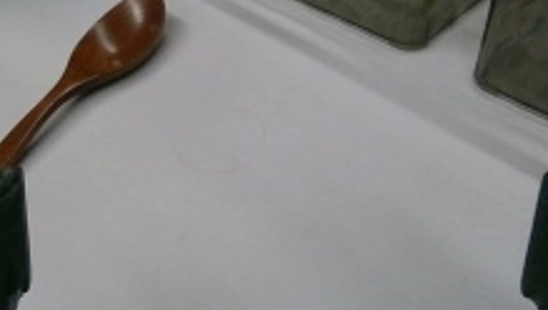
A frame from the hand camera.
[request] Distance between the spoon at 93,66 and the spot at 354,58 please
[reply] 0.126 metres
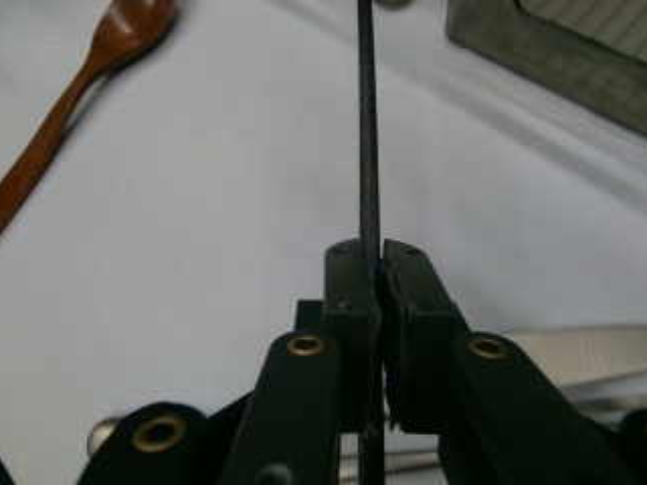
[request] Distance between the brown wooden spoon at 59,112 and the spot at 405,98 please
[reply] 0.175 metres
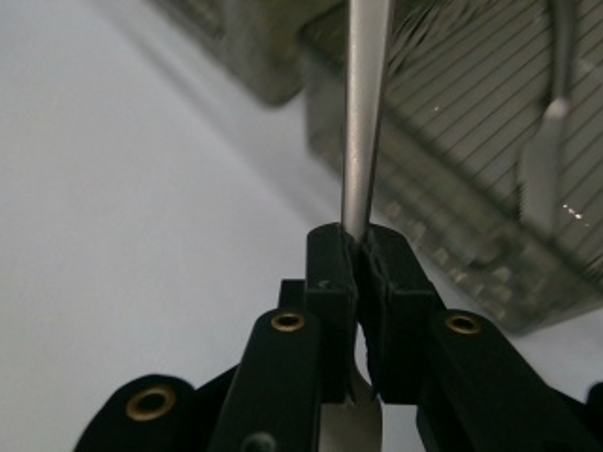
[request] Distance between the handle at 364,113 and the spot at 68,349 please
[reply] 0.182 metres
